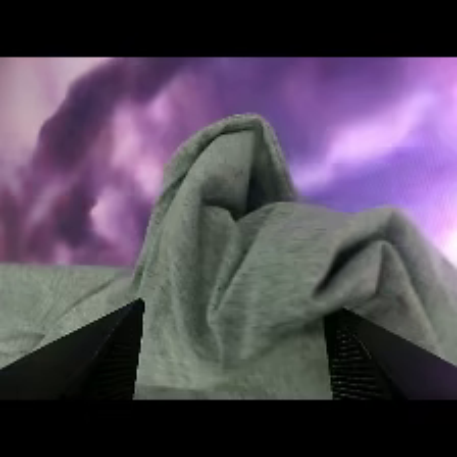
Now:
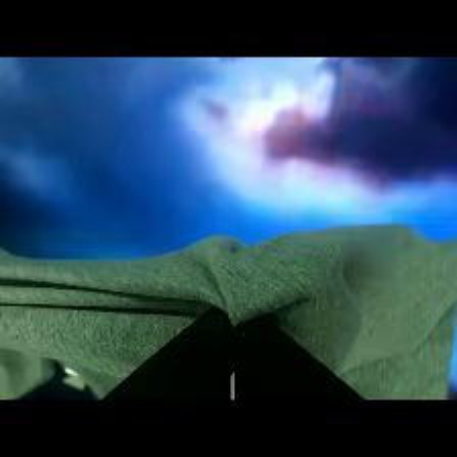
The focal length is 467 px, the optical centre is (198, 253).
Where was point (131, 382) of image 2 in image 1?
on the gripper
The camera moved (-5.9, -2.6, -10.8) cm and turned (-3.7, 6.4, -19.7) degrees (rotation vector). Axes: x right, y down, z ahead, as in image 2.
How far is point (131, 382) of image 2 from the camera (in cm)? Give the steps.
Same point in image 1: it moves with the camera, so can't triangulate
Depth ≈ 10.9 cm
